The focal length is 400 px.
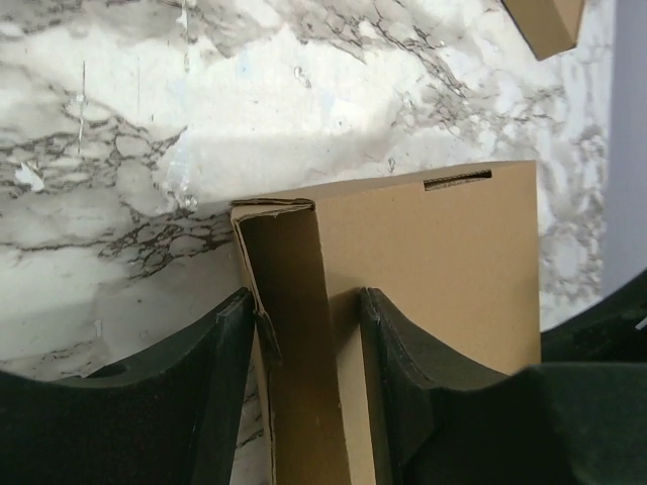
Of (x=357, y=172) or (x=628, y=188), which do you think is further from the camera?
(x=628, y=188)

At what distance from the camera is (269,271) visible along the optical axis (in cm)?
15.4

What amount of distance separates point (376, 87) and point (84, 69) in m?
0.154

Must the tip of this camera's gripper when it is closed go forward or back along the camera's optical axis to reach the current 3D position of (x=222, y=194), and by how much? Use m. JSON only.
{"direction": "forward", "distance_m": 0.027}

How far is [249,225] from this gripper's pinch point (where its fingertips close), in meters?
0.036

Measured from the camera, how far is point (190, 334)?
9.7 centimetres

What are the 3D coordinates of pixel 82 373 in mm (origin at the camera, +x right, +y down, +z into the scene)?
(-90, 46, 144)

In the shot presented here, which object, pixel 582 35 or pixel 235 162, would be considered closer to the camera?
pixel 235 162

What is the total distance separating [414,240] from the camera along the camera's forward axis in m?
0.166

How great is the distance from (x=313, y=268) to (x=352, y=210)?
0.082ft

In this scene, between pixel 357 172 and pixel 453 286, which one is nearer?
pixel 453 286

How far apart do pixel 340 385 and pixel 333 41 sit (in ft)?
0.573

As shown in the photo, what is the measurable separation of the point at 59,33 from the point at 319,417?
0.546ft

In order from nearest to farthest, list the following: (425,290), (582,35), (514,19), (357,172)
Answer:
(425,290)
(357,172)
(514,19)
(582,35)

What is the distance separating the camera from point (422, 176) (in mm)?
201

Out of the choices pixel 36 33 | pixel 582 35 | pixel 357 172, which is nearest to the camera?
pixel 36 33

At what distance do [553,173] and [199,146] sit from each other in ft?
1.277

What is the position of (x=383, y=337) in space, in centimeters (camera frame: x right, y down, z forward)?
(1.4, 2.3, 10.0)

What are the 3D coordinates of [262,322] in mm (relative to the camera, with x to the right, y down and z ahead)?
(-25, 29, 154)

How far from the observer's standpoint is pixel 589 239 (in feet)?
1.671

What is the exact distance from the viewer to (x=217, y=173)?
6.86 inches

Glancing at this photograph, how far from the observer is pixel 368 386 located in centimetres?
14.0

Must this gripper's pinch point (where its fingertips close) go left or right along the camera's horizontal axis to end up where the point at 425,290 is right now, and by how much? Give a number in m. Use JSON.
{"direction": "right", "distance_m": 0.050}

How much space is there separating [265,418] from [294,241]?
0.325 feet

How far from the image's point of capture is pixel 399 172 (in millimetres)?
254

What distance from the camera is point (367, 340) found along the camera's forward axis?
0.427ft

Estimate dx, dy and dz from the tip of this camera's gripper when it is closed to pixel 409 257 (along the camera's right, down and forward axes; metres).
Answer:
(0.042, -0.015, 0.016)
